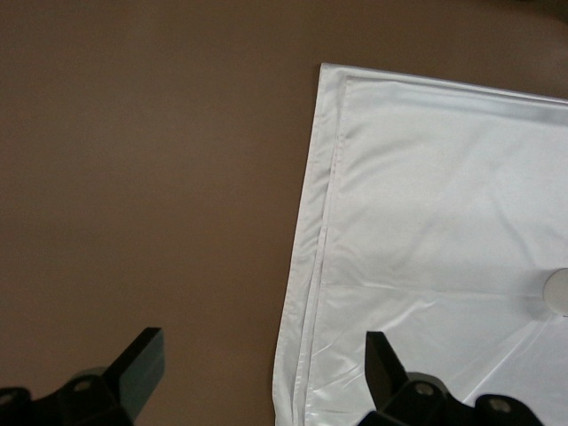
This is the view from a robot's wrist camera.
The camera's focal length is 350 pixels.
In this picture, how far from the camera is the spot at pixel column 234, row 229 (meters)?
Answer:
I'd estimate 0.596 m.
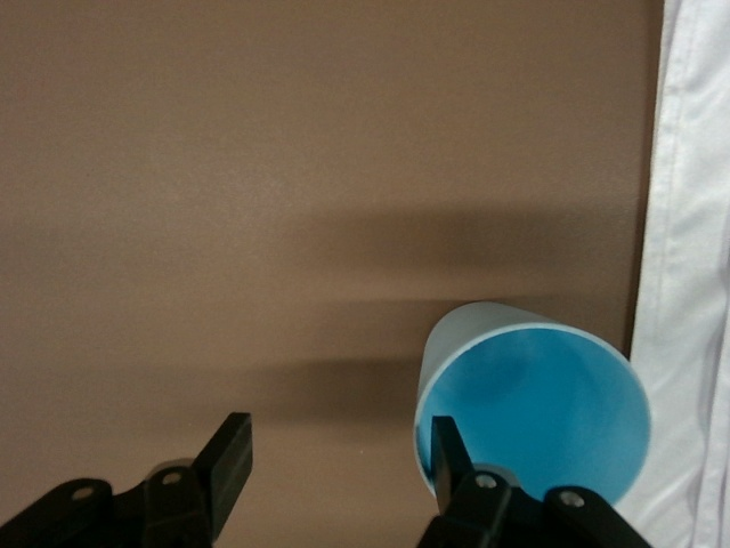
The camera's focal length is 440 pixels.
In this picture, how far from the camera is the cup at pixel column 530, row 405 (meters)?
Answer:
I'd estimate 0.210 m.
